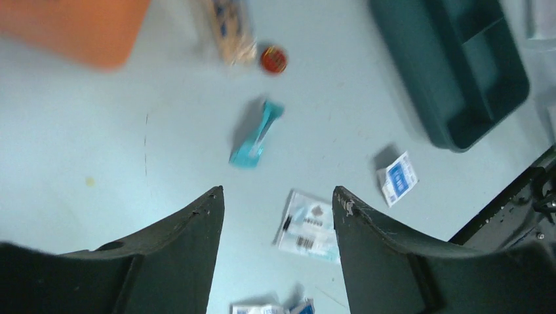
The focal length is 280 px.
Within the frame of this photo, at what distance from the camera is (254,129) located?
0.883 ft

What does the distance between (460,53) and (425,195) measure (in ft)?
0.566

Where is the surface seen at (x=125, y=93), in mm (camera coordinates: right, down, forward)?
(-131, -54, 237)

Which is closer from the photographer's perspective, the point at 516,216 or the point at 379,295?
the point at 379,295

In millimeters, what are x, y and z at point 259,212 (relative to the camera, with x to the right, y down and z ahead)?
(-20, 54, 278)

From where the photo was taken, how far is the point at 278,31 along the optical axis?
0.909 feet

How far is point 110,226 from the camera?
0.778 feet

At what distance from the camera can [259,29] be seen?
0.271m

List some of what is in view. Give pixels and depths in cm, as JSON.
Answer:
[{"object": "red round tin", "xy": [273, 59], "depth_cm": 27.0}, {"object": "flat white packet", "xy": [308, 226], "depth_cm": 29.2}, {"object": "teal packet", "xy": [256, 134], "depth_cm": 26.1}]

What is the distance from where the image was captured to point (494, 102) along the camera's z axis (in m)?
0.367

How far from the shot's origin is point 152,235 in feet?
0.270

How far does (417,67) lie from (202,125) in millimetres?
234

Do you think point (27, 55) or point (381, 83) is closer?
point (27, 55)

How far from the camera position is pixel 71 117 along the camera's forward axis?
0.740ft

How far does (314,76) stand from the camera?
291 millimetres

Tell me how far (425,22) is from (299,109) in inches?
7.64

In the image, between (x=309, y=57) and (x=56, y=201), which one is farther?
(x=309, y=57)

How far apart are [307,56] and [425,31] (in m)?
0.157
